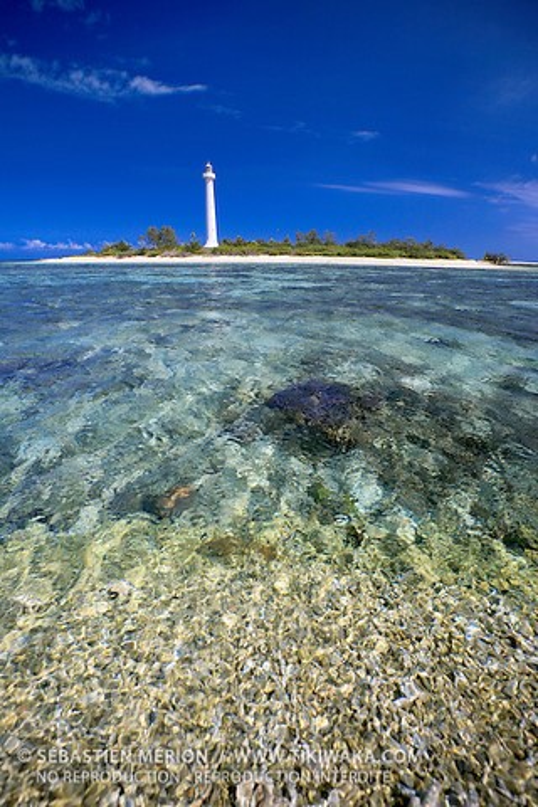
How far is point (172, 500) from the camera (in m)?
2.895
